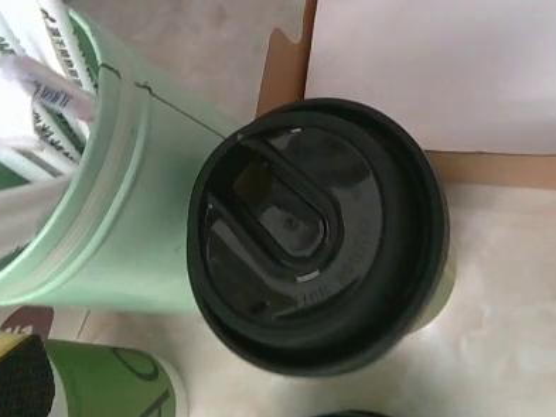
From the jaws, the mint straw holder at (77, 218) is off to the left as seen in the photo.
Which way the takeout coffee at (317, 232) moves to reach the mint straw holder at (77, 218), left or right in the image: left.
